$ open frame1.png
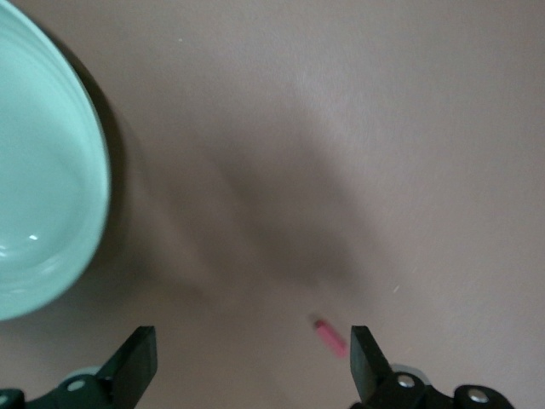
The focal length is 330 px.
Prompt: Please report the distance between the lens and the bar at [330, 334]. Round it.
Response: 9 in

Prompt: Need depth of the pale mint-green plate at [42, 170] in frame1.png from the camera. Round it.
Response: 8 in

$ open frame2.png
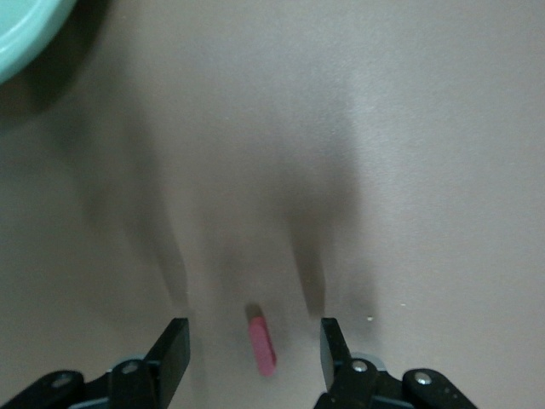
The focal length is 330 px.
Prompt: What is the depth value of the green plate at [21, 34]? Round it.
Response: 5 in

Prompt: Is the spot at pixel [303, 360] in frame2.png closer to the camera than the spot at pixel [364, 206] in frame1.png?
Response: yes

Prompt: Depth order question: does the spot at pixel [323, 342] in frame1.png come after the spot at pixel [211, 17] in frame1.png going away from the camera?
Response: yes

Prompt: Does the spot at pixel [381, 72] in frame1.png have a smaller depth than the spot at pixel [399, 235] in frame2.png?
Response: no

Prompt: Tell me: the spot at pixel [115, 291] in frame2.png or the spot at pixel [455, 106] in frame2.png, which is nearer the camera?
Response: the spot at pixel [455, 106] in frame2.png

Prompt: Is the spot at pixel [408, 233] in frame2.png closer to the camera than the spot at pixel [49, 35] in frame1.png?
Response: yes

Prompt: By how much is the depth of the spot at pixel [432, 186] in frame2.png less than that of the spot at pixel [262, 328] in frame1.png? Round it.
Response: 3 in

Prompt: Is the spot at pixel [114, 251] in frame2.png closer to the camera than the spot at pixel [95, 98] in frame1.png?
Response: yes

